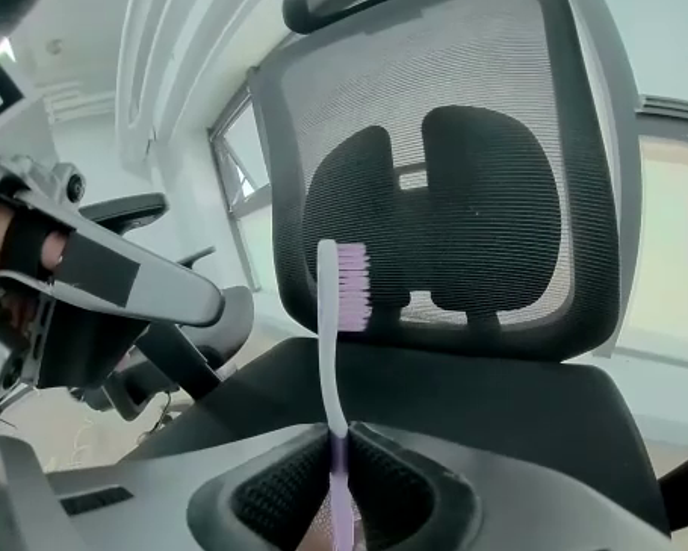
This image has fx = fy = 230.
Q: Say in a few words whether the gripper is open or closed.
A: Closed on an object
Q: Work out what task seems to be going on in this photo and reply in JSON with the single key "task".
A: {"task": "holding up a toothbrush with the gripper, perhaps to move it"}
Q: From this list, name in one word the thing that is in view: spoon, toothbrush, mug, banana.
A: Toothbrush
Q: How much distance separates the camera from the office chair @ [464, 156]?
A: roughly 222 mm
